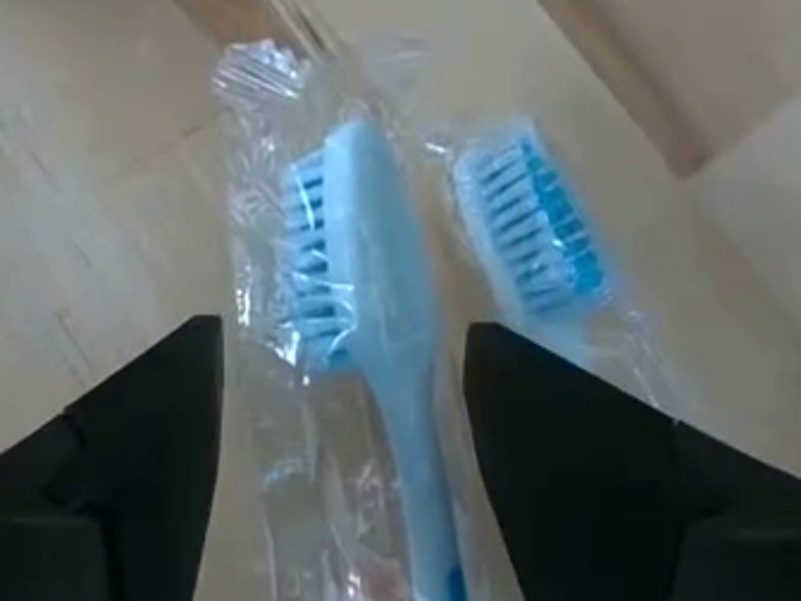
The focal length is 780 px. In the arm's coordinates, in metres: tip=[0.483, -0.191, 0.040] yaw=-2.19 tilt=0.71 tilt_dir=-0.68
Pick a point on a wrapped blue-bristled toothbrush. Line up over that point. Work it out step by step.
Wrapped blue-bristled toothbrush: pixel (358, 313)
Going straight down, the gripper lands at: (346, 383)
Error right in the image ≈ 0.001 m
Error up in the image ≈ 0.009 m
Image right, in the arm's axes = (cos(yaw), sin(yaw)) = (cos(-2.19), sin(-2.19)) = (-0.580, -0.814)
Image up, in the arm's axes = (-sin(yaw), cos(yaw)) = (0.814, -0.580)
Move = error right · image right + error up · image up = 0.001 · (-0.580, -0.814) + 0.009 · (0.814, -0.580) = (0.007, -0.006) m
Target = tip + move = (0.483, -0.191) + (0.007, -0.006) = (0.490, -0.197) m
Distance to move = √(0.007² + (-0.006)²) = 0.009 m
Already lined up (within 0.02 m)? 0.009 < 0.02, so yes
